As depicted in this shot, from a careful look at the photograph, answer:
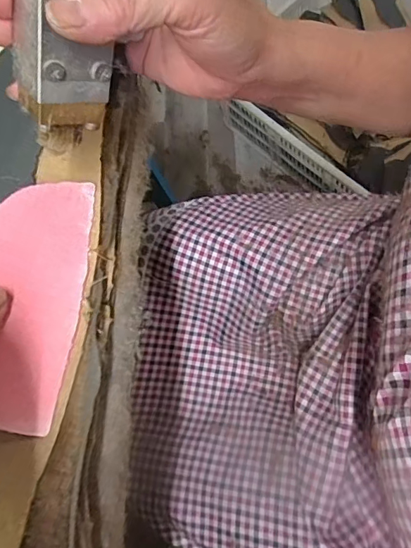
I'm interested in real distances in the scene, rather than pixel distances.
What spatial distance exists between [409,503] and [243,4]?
0.874 ft

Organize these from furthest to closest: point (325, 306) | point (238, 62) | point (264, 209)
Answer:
1. point (264, 209)
2. point (325, 306)
3. point (238, 62)

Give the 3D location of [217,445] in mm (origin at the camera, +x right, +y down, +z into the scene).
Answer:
(19, 172, 491)

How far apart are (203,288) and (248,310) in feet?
0.186

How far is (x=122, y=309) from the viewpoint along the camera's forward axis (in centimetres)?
30.2

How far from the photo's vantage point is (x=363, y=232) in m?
0.425

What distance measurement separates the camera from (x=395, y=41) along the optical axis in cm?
26.9

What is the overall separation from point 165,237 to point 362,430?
0.907 ft

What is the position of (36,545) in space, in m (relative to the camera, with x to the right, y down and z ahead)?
(-0.072, 0.119, 0.237)

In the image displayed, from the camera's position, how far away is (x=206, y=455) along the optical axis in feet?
1.603

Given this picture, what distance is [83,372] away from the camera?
0.877 feet

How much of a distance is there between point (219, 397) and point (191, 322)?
0.089 meters

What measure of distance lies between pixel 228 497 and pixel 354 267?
0.252 m

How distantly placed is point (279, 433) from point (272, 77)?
0.363 meters

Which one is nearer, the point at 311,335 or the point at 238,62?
the point at 238,62

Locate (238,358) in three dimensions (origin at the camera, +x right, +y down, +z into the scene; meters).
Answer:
(0.044, 0.093, 0.522)

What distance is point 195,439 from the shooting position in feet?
1.647

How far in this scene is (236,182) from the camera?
1.109m

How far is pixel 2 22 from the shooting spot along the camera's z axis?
0.210 m

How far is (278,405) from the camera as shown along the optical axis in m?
0.493

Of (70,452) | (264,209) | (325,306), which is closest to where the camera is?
(70,452)

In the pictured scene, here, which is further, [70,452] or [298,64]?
[70,452]

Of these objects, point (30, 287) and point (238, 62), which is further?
point (30, 287)
